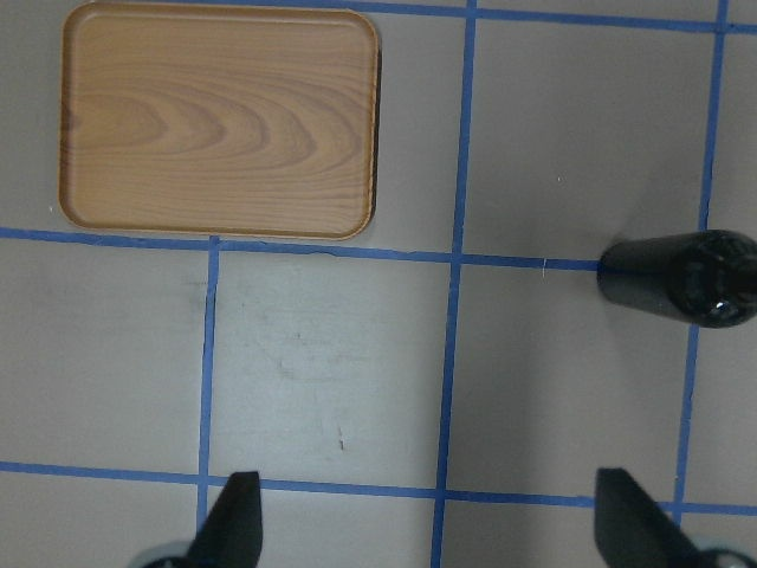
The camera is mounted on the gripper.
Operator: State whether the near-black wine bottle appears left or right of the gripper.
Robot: right
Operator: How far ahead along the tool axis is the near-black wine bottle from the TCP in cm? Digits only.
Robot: 22.3
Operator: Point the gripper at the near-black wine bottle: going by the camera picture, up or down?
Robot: up
